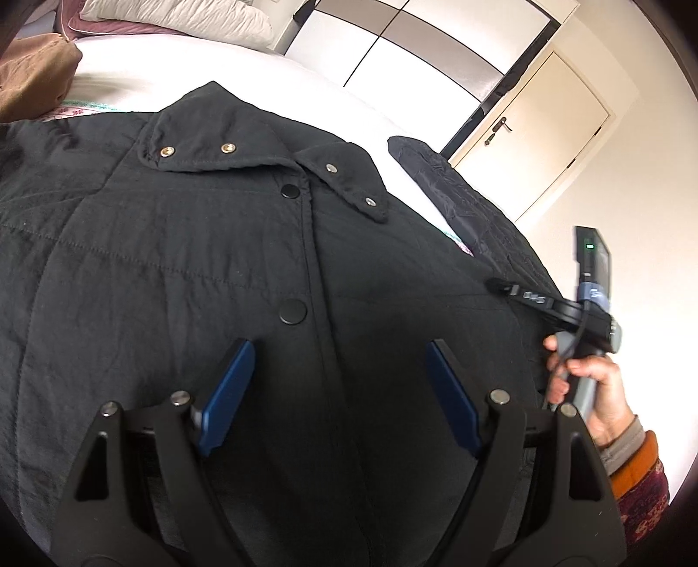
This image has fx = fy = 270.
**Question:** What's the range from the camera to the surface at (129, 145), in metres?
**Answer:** 0.138 metres

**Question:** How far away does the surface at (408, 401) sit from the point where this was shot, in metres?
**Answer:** 0.145 metres

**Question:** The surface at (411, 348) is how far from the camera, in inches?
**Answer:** 6.8 inches

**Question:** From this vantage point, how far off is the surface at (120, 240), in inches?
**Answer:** 4.1 inches

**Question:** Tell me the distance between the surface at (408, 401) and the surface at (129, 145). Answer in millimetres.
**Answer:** 264 millimetres

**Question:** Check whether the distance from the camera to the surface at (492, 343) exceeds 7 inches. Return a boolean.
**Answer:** true

